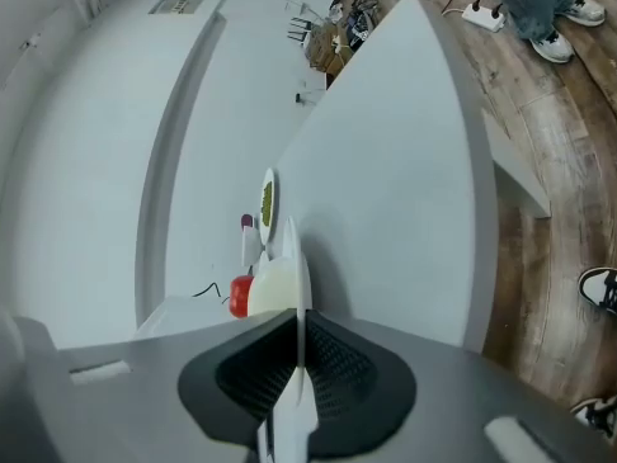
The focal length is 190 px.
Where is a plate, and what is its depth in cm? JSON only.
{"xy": [269, 183], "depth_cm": 35.6}
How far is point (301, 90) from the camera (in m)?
1.665
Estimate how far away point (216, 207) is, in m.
1.331
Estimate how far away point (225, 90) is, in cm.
141.7
